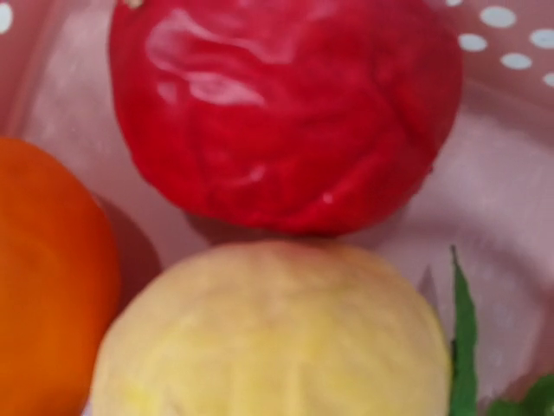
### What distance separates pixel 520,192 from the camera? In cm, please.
Pixel 520,192 has a depth from the camera of 13.1 centimetres.

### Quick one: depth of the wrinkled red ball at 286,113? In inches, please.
From where the picture was taken, the wrinkled red ball at 286,113 is about 2.7 inches away.

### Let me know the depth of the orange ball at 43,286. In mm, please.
The distance between the lens and the orange ball at 43,286 is 75 millimetres.

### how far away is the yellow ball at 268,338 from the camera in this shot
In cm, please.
Relative to the camera, the yellow ball at 268,338 sits at a depth of 5.9 centimetres.

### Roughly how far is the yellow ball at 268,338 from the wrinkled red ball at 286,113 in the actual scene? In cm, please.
The distance from the yellow ball at 268,338 to the wrinkled red ball at 286,113 is 3.4 centimetres.

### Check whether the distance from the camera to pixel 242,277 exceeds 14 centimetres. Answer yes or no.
No.

